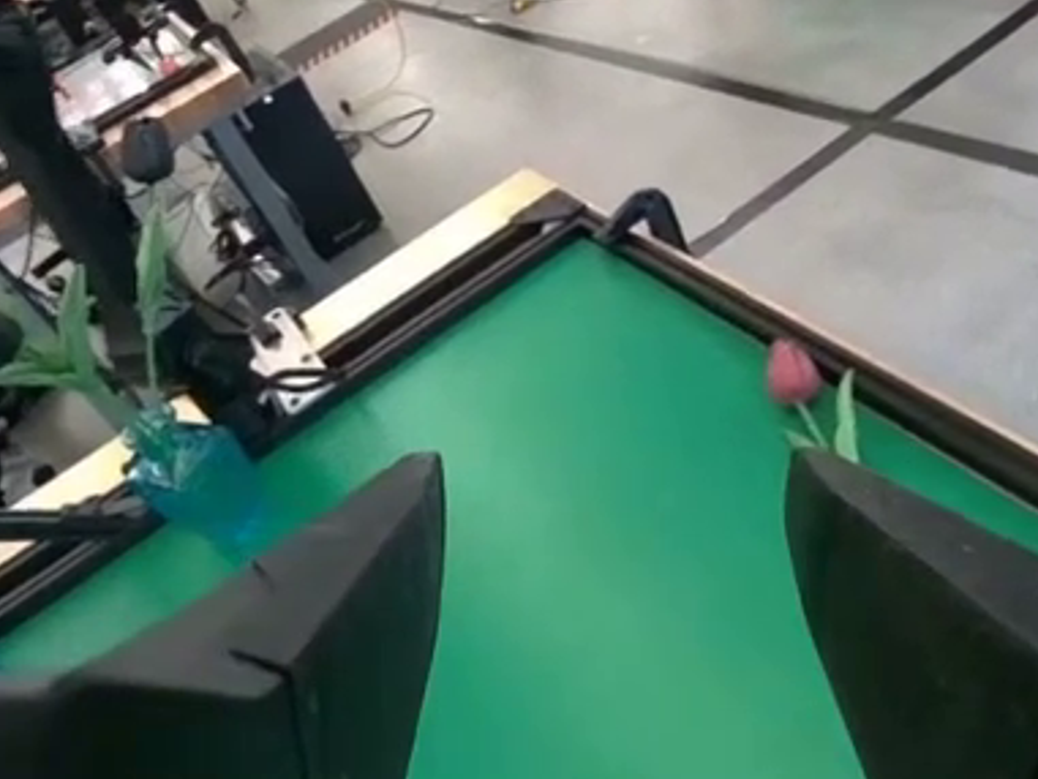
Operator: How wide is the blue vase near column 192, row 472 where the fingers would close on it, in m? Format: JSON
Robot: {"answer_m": 0.082}
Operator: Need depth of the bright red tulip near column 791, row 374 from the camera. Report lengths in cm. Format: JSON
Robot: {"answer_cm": 59.2}
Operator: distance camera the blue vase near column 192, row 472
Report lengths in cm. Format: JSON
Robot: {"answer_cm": 67.2}
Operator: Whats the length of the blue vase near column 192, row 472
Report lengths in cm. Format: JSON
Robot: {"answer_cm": 12.8}
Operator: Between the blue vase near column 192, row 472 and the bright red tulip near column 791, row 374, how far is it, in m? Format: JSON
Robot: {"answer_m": 0.446}
